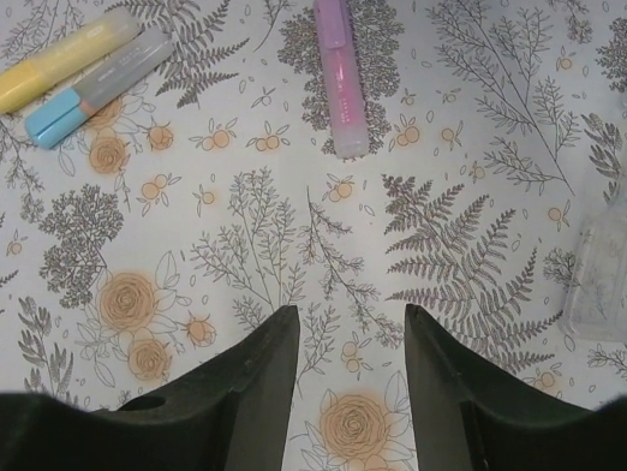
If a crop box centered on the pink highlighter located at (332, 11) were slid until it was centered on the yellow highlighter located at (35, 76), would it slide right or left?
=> Left
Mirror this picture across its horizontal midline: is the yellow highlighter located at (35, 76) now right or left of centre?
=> Left
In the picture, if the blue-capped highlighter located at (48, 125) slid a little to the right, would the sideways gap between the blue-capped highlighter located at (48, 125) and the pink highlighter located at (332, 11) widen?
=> No
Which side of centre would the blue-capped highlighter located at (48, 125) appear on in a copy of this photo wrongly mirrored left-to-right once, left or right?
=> Right
